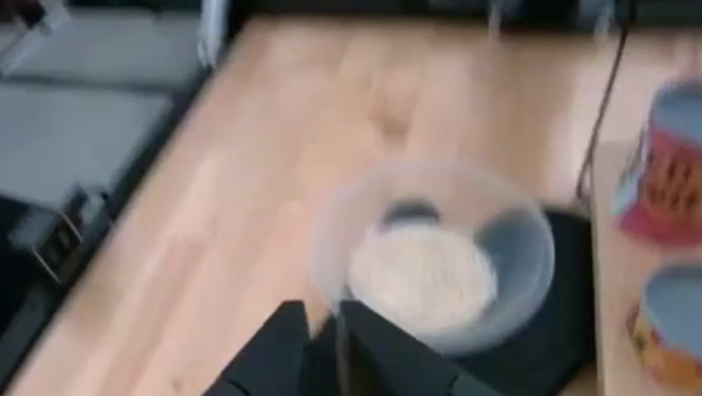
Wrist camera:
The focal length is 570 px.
**Question:** what is distance of point (516, 28) to the camera
In centimetres, please.
**Answer:** 66.9 centimeters

**Question:** farther from camera: point (145, 222) or point (681, 91)?
**Answer:** Point (145, 222)

**Question:** Need depth of point (265, 140) from the camera. In centimetres, please.
**Answer:** 56.3 centimeters

**Question:** Guess how far point (23, 126) is from the lens. In centimetres, please.
**Answer:** 188.6 centimeters

